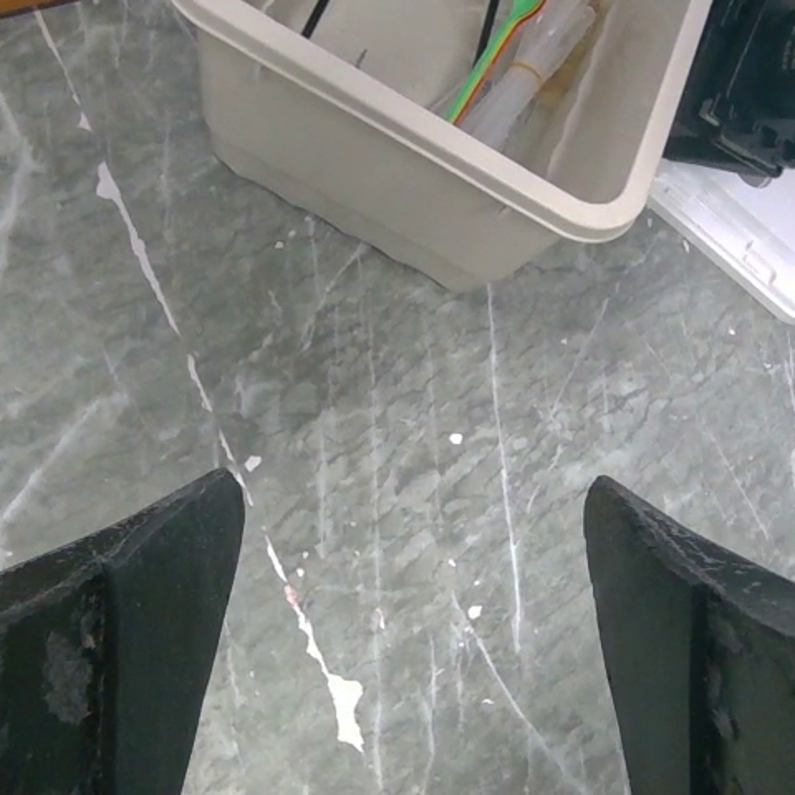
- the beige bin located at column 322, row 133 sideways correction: 4.7 cm to the left
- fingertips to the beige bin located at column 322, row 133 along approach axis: 20.1 cm
